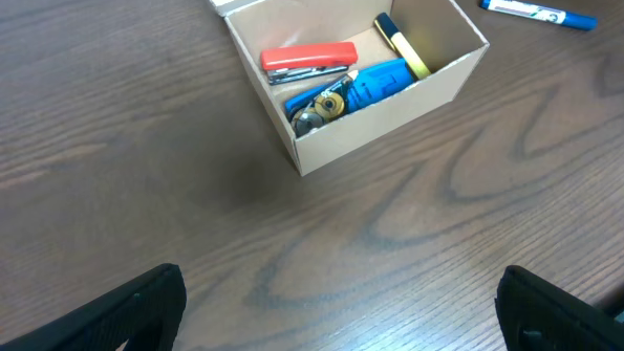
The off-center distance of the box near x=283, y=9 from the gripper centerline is 0.052 meters left.
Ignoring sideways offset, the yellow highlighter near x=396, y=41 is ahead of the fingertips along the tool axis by 0.336 meters.
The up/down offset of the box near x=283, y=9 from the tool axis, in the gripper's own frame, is 0.061 meters up.
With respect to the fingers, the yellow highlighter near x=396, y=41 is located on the right.
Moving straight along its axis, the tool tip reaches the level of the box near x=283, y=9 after 0.281 meters.
